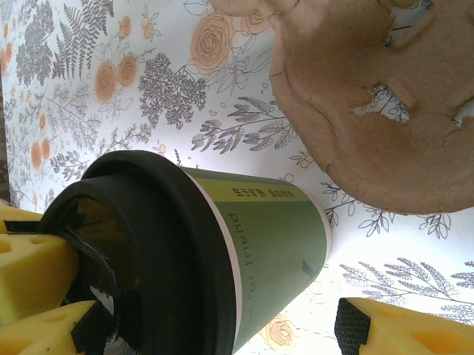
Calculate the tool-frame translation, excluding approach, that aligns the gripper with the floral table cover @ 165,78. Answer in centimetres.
left by 4.2 centimetres; up by 4.8 centimetres

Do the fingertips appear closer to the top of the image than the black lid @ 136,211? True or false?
false

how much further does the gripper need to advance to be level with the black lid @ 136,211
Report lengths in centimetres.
0.6 centimetres

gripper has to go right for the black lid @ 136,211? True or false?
false

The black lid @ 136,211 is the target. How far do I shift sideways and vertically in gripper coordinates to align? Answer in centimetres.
left by 2.3 centimetres; up by 3.1 centimetres

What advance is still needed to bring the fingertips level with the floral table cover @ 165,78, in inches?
7.9 inches

